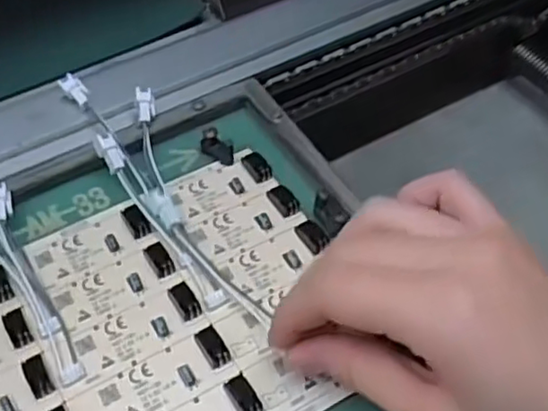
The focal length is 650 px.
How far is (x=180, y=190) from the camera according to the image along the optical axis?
31.2 cm

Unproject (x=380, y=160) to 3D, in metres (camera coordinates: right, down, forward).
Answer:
(0.076, -0.032, 0.470)

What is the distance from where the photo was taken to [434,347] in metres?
0.196

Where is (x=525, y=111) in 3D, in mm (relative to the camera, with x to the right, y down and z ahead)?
(186, -70, 497)

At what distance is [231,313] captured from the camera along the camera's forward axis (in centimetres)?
27.3

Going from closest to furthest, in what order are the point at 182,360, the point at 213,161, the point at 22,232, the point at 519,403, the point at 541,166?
the point at 519,403 < the point at 182,360 < the point at 22,232 < the point at 213,161 < the point at 541,166

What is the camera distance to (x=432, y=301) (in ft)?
0.639

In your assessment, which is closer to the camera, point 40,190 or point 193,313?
point 193,313

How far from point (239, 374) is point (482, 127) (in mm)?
311

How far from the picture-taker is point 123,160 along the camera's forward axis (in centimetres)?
30.0

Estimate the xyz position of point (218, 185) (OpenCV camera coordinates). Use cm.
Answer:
(-2.7, -1.0, 31.5)

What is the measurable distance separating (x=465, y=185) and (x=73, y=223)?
17.2 cm

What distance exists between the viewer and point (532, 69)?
47.7 centimetres

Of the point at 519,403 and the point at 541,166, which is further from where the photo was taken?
the point at 541,166

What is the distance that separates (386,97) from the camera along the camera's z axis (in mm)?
506

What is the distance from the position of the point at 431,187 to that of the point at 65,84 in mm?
188

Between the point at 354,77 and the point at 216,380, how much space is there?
219 millimetres

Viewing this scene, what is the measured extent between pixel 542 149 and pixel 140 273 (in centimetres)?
32.5

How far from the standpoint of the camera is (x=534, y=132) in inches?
19.18

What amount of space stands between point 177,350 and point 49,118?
0.144 meters

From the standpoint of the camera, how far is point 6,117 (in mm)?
325

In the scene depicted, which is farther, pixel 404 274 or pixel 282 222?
pixel 282 222

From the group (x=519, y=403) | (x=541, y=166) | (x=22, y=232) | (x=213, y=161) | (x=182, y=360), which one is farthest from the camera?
(x=541, y=166)
